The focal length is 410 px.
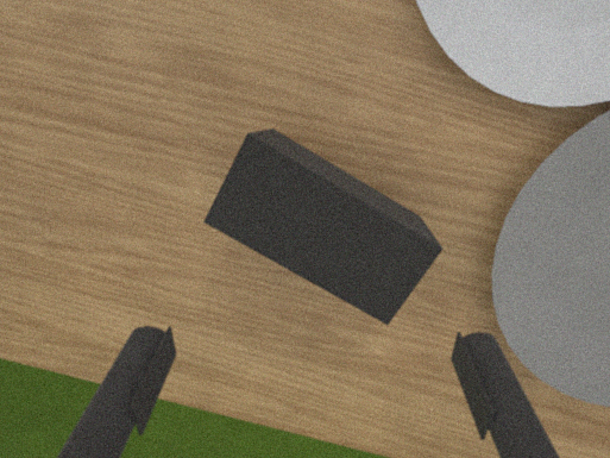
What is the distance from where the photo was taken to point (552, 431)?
26.5 cm

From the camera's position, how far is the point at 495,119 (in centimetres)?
21.8

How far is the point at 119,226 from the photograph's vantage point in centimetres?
25.8

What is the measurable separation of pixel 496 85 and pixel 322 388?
211mm

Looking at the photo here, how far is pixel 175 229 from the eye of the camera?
25.4 centimetres

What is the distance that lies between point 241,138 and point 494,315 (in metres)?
0.186

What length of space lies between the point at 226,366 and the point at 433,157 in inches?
7.50

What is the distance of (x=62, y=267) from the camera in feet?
0.884

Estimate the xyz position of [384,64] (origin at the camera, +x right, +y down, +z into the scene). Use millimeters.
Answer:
(42, -86, 218)

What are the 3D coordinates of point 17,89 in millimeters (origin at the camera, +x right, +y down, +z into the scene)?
(-163, -78, 242)

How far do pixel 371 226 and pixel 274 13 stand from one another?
0.125 m

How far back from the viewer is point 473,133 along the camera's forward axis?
0.221m

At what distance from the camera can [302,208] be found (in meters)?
0.178

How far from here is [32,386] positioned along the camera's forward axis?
2.332 ft

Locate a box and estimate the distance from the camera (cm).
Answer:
[322, 224], 17.9 cm
